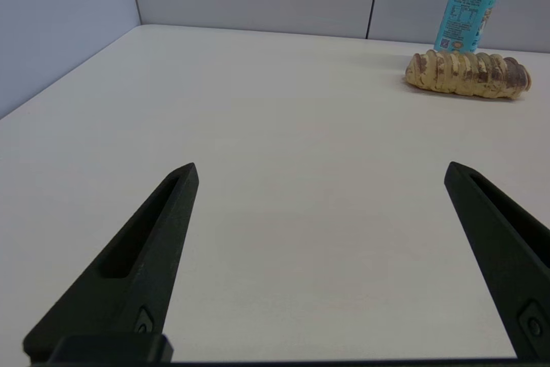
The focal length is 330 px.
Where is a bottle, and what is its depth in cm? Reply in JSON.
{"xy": [460, 34], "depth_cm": 45.4}
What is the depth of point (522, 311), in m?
0.081
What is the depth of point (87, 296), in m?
0.068
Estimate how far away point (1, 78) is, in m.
0.317
